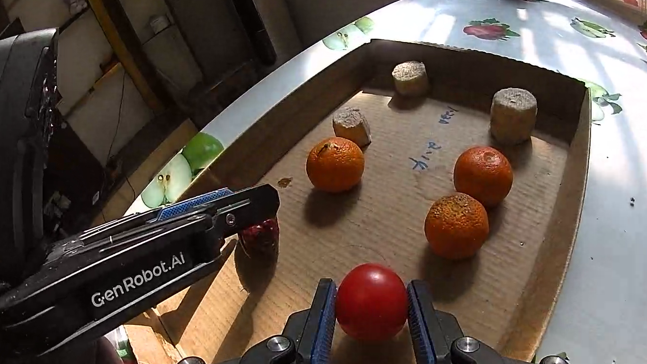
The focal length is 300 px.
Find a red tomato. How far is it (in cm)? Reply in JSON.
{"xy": [371, 302], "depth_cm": 10.2}
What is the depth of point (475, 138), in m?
0.191
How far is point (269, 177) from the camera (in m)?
0.214
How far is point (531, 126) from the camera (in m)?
0.170
